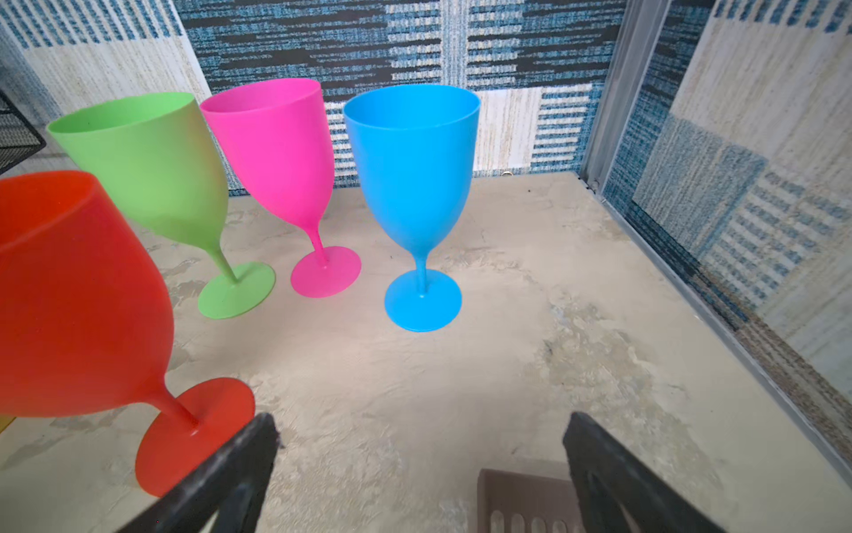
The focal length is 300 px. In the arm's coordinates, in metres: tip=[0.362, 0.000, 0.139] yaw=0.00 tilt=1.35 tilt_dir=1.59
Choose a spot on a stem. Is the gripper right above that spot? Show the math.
Stem: at (214, 252)
Where the gripper would land: (431, 532)
Error right in the image ≈ -0.190 m
Error up in the image ≈ 0.178 m
Image right, in the arm's axes = (cos(yaw), sin(yaw)) = (cos(0.00), sin(0.00)) = (1.000, 0.000)
Image up, in the arm's axes = (-sin(yaw), cos(yaw)) = (0.000, 1.000)
Move = error right × image right + error up × image up = -0.190 × (1.000, 0.000) + 0.178 × (0.000, 1.000) = (-0.190, 0.178) m
Target = tip + move = (0.362, 0.000) + (-0.190, 0.178) = (0.172, 0.178) m
Distance to move = √((-0.190)² + 0.178²) = 0.260 m
Lined up (within 0.02 m)? 0.260 ≥ 0.02, so no
